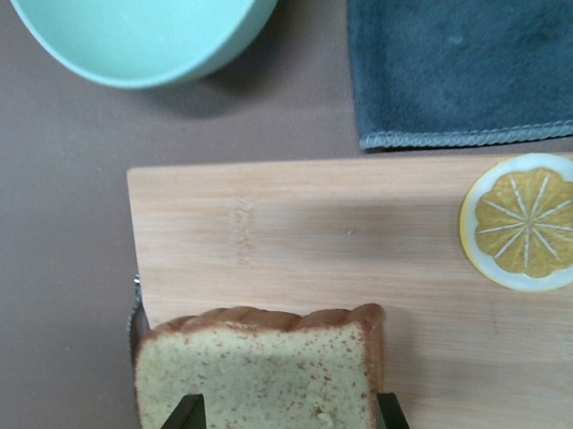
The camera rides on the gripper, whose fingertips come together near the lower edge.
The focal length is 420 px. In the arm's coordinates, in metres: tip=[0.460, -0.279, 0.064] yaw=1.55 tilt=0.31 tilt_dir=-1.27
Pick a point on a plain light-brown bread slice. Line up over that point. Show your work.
Plain light-brown bread slice: at (288, 382)
Spot straight below the gripper: (320, 362)
Offset right in the image ≈ -0.017 m
Offset up in the image ≈ -0.013 m
Image right, in the arm's axes = (cos(yaw), sin(yaw)) = (cos(1.55), sin(1.55)) = (0.021, 1.000)
Image up, in the arm's axes = (-sin(yaw), cos(yaw)) = (-1.000, 0.021)
Move = offset right × image right + offset up × image up = -0.017 × (0.021, 1.000) + (-0.013) × (-1.000, 0.021) = (0.013, -0.017) m
Target = tip + move = (0.460, -0.279) + (0.013, -0.017) = (0.473, -0.296) m
Length of the move = √(0.013² + (-0.017)²) = 0.021 m
Lined up already (within 0.02 m)? 0.021 ≥ 0.02, so no
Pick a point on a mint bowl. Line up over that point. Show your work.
Mint bowl: at (118, 42)
Spot straight below the gripper: (320, 362)
Offset right in the image ≈ -0.098 m
Offset up in the image ≈ 0.154 m
Image right, in the arm's axes = (cos(yaw), sin(yaw)) = (cos(1.55), sin(1.55)) = (0.021, 1.000)
Image up, in the arm's axes = (-sin(yaw), cos(yaw)) = (-1.000, 0.021)
Move = offset right × image right + offset up × image up = -0.098 × (0.021, 1.000) + 0.154 × (-1.000, 0.021) = (-0.156, -0.095) m
Target = tip + move = (0.460, -0.279) + (-0.156, -0.095) = (0.304, -0.374) m
Length of the move = √((-0.156)² + (-0.095)²) = 0.183 m
Lined up already (within 0.02 m)? 0.183 ≥ 0.02, so no
